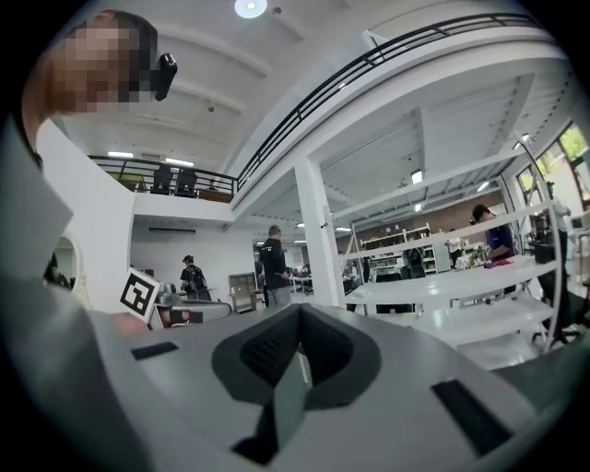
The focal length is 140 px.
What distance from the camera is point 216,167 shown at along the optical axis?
540.9 cm

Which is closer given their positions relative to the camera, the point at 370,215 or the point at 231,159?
the point at 370,215

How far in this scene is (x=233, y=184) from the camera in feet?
11.562

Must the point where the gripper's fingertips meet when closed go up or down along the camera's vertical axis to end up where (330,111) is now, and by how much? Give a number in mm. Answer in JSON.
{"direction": "up", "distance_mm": 1384}

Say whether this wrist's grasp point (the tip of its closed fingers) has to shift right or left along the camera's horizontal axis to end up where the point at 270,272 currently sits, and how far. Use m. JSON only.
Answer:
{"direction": "left", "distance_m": 0.363}

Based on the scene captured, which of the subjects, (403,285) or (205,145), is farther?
(205,145)

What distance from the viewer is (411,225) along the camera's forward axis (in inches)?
180.24

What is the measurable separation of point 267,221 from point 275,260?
250.4cm

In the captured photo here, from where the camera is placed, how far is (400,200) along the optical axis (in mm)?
1192

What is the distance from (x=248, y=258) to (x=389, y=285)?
4212 millimetres

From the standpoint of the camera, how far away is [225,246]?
161.45 inches

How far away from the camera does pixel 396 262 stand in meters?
4.931

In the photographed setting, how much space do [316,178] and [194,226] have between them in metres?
3.853

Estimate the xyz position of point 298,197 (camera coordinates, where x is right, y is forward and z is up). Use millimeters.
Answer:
(-27, 3135, 833)

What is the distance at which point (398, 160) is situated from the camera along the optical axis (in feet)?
6.750

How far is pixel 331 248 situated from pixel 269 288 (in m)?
0.954

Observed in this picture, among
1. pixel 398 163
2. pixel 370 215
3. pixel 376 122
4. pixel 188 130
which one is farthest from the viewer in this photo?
pixel 188 130

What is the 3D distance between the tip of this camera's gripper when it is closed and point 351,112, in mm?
1707

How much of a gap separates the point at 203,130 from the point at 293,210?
471.9 cm

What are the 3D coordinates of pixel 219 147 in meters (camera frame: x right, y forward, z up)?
(-3.388, 4.903, 3.710)

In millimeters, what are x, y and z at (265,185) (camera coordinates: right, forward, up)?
(-561, 2172, 789)

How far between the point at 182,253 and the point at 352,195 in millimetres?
4873

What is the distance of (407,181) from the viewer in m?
2.416

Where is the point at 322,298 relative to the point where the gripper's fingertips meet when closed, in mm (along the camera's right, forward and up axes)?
(236, 1213, -593)

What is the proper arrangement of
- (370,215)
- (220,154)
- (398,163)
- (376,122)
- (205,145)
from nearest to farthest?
(376,122) < (370,215) < (398,163) < (205,145) < (220,154)

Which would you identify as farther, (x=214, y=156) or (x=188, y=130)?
(x=214, y=156)

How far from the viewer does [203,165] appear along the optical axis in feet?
16.650
